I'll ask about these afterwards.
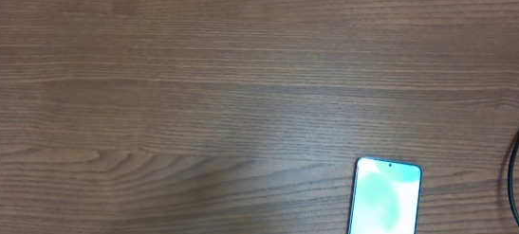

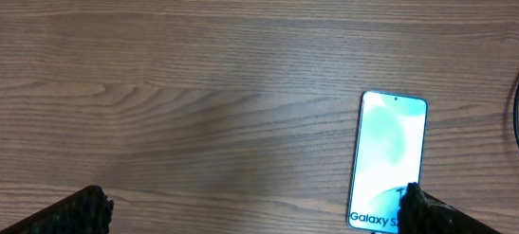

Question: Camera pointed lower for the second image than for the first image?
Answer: yes

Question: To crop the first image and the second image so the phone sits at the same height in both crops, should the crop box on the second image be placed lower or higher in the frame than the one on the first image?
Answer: higher

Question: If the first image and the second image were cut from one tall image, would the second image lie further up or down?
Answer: down

